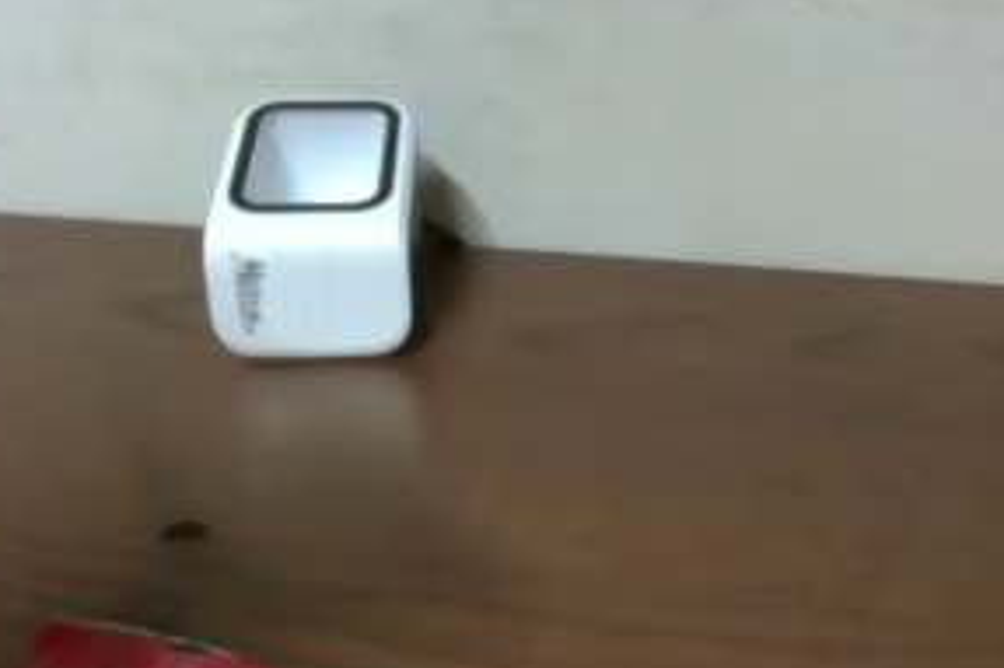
**Question:** The white barcode scanner width (centimetres)? Return JSON.
**Answer:** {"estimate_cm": 8.6}

